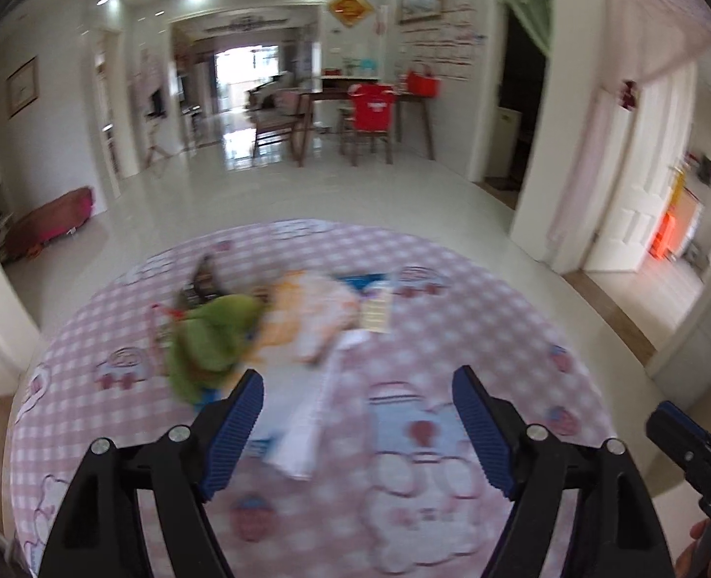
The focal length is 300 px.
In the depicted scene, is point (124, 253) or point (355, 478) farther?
point (124, 253)

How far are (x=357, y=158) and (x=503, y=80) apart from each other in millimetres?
1605

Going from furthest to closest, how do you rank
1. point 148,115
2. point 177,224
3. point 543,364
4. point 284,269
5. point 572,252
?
point 148,115 > point 177,224 > point 572,252 > point 284,269 > point 543,364

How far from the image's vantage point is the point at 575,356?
0.220 metres

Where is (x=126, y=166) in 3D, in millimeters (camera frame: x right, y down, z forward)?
(-2792, -1513, 2663)

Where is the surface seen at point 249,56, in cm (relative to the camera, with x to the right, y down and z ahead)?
(-178.1, -390.5, 368.9)

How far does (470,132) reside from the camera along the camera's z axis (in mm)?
2237

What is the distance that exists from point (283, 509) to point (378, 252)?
0.258m

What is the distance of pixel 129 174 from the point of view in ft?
9.049

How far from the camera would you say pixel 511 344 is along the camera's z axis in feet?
0.758

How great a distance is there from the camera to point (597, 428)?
0.534ft

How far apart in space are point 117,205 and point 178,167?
920 millimetres

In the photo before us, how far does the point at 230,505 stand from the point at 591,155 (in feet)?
5.454

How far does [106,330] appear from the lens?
0.716ft

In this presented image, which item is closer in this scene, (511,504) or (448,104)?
(511,504)

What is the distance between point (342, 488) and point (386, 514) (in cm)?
3.0

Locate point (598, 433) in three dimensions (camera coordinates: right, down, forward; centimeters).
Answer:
(19.4, 11.4, 16.0)

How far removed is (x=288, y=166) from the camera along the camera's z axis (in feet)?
8.378

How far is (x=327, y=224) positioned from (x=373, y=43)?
4.279 m

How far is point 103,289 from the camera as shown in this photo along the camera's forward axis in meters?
0.263

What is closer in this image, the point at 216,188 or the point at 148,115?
the point at 216,188

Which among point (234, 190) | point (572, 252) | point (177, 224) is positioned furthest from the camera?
point (234, 190)

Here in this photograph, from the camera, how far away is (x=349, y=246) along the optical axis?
1.079ft
